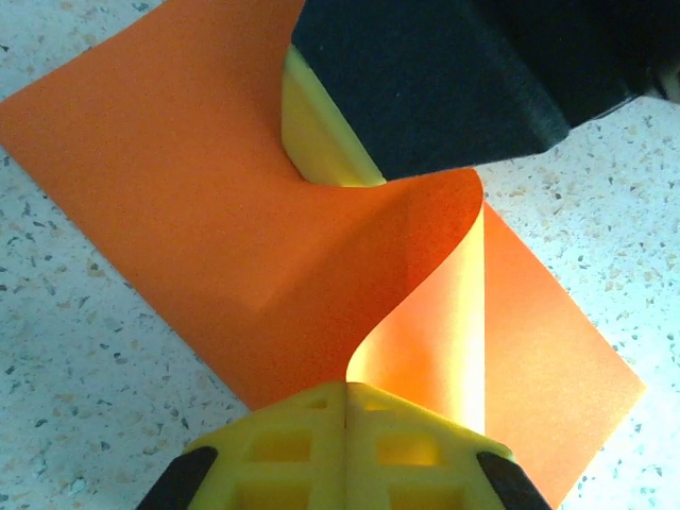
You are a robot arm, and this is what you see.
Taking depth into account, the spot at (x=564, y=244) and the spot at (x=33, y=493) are 17.0 centimetres apart.
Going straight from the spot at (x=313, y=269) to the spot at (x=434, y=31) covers 7.1 centimetres.
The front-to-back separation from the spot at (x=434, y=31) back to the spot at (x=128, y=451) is 3.8 centimetres.
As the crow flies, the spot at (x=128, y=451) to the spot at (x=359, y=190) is 9.7 centimetres.
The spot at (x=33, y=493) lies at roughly 10.5 centimetres from the camera.
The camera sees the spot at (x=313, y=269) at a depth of 12.3 centimetres.
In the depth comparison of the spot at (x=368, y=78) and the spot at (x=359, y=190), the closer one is the spot at (x=368, y=78).
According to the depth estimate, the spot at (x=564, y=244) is 13.8 centimetres from the camera.
